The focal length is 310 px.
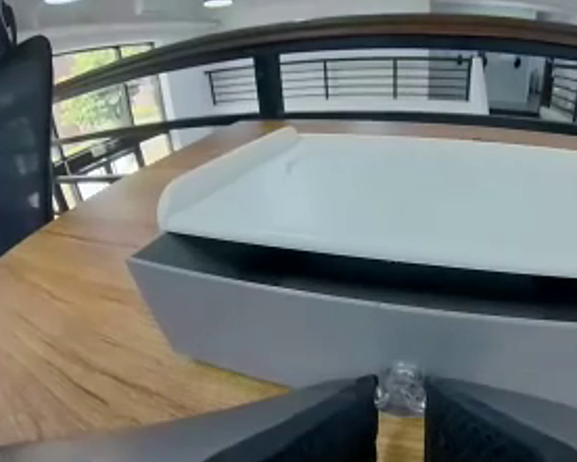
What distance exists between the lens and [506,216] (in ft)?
0.36

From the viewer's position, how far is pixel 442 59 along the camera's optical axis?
4502 millimetres

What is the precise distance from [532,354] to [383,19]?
0.74 metres

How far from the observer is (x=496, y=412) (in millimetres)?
61

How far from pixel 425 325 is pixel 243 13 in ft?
24.48

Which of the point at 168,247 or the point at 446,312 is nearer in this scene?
the point at 446,312

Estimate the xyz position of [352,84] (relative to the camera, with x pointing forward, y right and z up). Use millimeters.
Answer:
(5776, 1107, 2874)

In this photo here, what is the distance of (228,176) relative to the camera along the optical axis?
181mm

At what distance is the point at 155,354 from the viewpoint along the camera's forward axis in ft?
0.58

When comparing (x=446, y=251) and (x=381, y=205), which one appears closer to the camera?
(x=446, y=251)

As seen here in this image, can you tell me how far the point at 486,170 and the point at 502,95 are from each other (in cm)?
626.4

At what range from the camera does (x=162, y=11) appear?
501.0 centimetres

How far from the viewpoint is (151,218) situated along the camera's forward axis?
1.110 feet

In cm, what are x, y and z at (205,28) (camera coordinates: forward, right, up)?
(619.7, -195.6, 411.7)

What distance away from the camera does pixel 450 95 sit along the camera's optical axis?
4.90 meters

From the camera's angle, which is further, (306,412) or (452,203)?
(452,203)

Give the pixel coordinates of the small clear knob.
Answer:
(398, 383)

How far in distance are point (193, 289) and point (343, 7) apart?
655.3 cm
